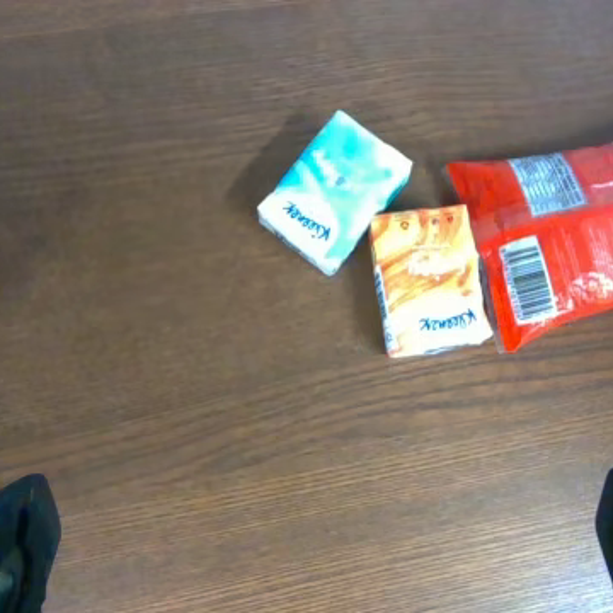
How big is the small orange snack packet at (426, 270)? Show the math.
Real size ≈ 7.6 cm
Edges: (417, 210), (440, 351)
Apparent size = √((440 − 417)² + (351 − 210)²) = 143 px
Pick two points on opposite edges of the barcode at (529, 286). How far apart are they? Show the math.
Real size ≈ 4.3 cm
Edges: (518, 241), (538, 320)
Apparent size = √((538 − 518)² + (320 − 241)²) = 81 px
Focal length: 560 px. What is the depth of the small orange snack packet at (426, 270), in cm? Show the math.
Distance from the camera = focal length × real size / apparent size = 560 × 7.6 / 143 = 29.8 cm
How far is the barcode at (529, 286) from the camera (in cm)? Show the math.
Distance from the camera = focal length × real size / apparent size = 560 × 4.3 / 81 = 29.7 cm
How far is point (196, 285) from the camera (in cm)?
30.9
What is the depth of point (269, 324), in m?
0.307
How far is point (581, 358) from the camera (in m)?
0.316
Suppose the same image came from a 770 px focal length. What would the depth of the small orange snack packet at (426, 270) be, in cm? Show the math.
Distance from the camera = focal length × real size / apparent size = 770 × 7.6 / 143 = 40.9 cm
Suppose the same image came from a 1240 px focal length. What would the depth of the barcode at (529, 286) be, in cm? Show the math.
Distance from the camera = focal length × real size / apparent size = 1240 × 4.3 / 81 = 65.8 cm
